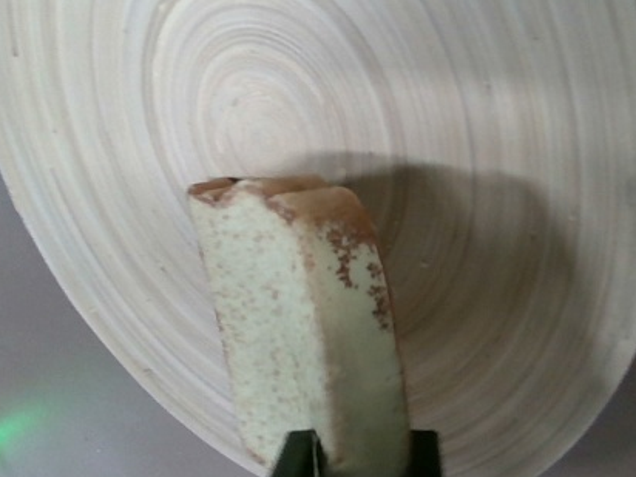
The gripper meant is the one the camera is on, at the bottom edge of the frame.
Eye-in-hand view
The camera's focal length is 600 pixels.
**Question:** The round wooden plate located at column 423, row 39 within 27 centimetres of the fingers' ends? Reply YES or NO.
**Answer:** YES

